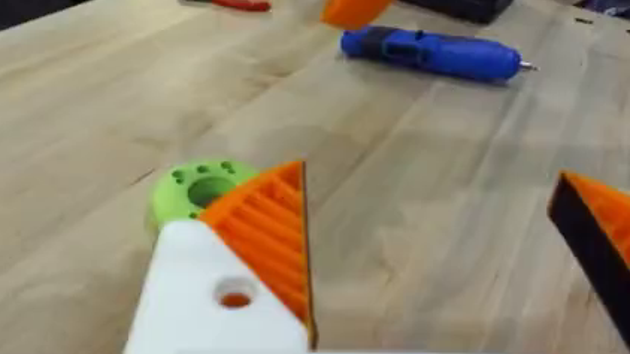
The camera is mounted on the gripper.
Which is farther away in this picture, the surface at <264, 150> or the surface at <260, 196>? -> the surface at <264, 150>
Estimate how far the surface at <67, 232> lies from the surface at <260, 196> in the physical scene. -> about 267 millimeters
in the picture how much farther away the surface at <97, 117> is than the surface at <67, 232> -> about 117 millimeters
Camera-to-surface at <517, 274> range? -> about 398 millimeters
Depth reading at the surface at <397, 245>? -> about 407 millimeters
Depth reading at the surface at <284, 24>? -> about 715 millimeters
Could you tell me how far apart the surface at <517, 274> and the surface at <284, 24> really are? -> about 457 millimeters
